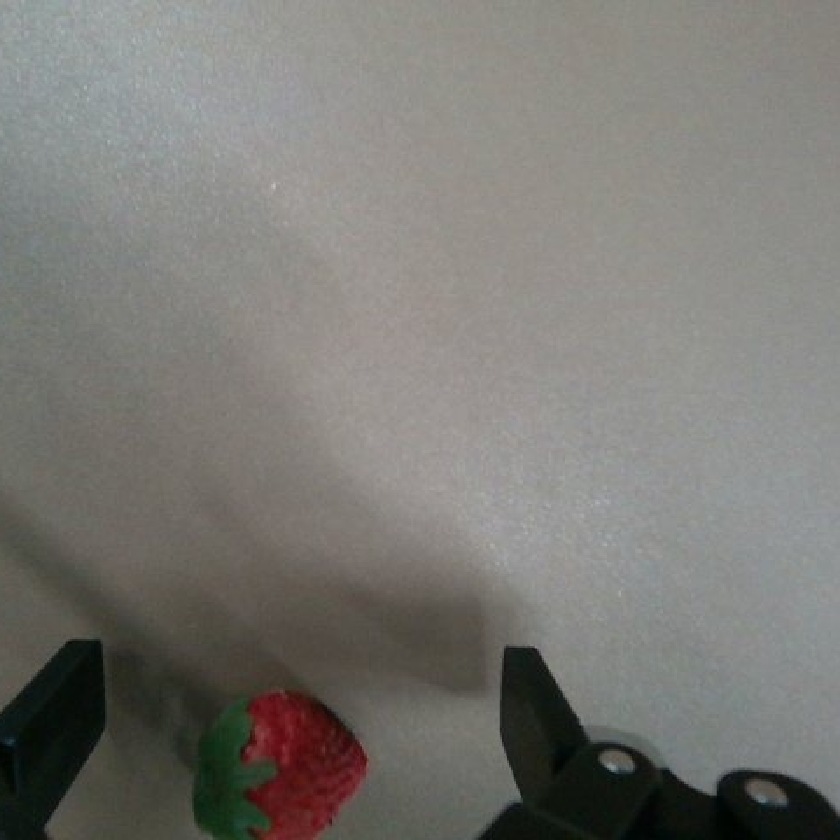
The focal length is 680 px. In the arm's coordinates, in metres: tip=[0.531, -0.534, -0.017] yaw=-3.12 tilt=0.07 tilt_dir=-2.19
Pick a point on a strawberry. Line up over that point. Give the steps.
Strawberry: pixel (280, 765)
Where the gripper would land: (304, 683)
Offset right in the image ~ -0.004 m
Offset up in the image ~ -0.003 m
Image right, in the arm's axes = (cos(yaw), sin(yaw)) = (cos(-3.12), sin(-3.12)) = (-1.000, -0.022)
Image up, in the arm's axes = (-sin(yaw), cos(yaw)) = (0.022, -1.000)
Move = offset right * image right + offset up * image up = -0.004 * (-1.000, -0.022) + (-0.003) * (0.022, -1.000) = (0.004, 0.003) m
Target = tip + move = (0.531, -0.534) + (0.004, 0.003) = (0.535, -0.531) m
Distance to move = sqrt(0.004**2 + 0.003**2) = 0.005 m
Lined up to begin with (within 0.02 m)? 0.005 < 0.02, so yes
